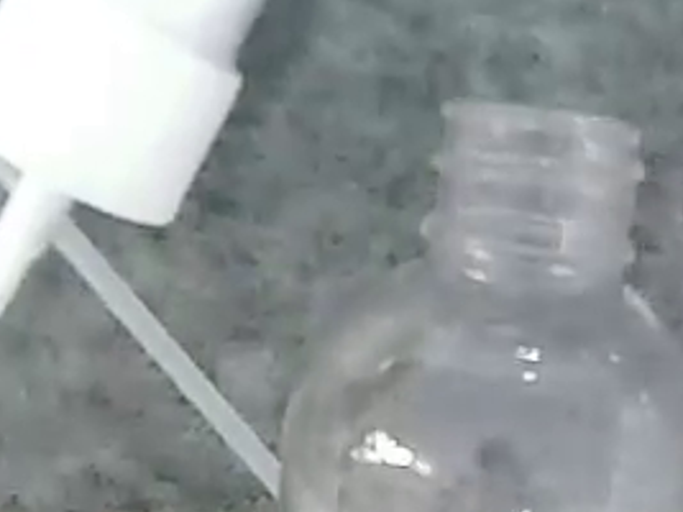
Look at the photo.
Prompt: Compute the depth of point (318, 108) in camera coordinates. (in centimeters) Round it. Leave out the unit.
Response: 13

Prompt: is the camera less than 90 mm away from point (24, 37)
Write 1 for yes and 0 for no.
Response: 0

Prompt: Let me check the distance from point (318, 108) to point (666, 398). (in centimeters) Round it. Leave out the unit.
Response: 5

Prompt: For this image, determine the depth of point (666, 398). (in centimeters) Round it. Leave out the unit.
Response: 13

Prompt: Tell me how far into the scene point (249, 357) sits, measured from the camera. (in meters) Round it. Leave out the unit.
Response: 0.14

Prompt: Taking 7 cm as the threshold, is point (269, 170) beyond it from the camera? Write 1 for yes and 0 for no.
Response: 1

